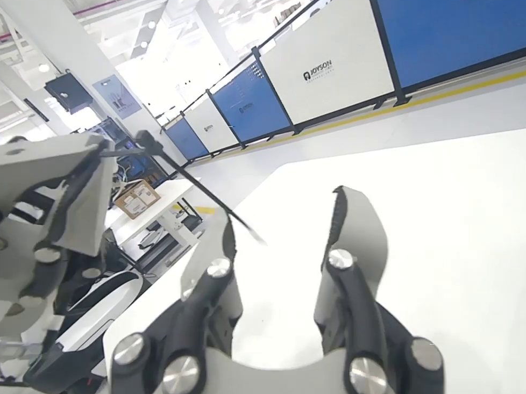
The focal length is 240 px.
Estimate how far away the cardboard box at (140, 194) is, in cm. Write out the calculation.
Real span ≈ 24.4 cm
Edges: (123, 211), (150, 185)
Span in the image = √((150 − 123)² + (211 − 185)²) = 37 px
Distance = focal length × real span ÷ span in the image = 240 × 24.4 ÷ 37 = 158.3 cm
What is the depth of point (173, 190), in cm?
168.2
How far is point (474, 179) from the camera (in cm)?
30.4
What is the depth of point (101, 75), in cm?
479.8
